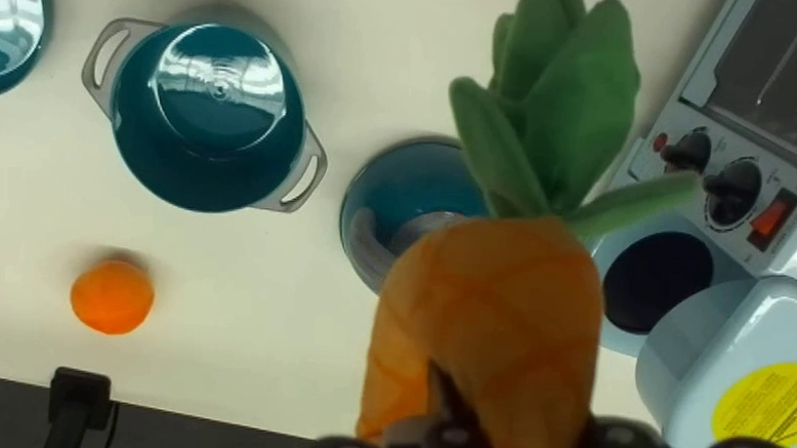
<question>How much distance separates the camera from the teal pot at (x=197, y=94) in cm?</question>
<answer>approx. 50.4 centimetres</answer>
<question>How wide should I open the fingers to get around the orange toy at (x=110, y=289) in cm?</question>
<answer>approx. 5.5 centimetres</answer>
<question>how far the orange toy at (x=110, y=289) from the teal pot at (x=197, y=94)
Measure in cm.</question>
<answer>approx. 15.3 centimetres</answer>
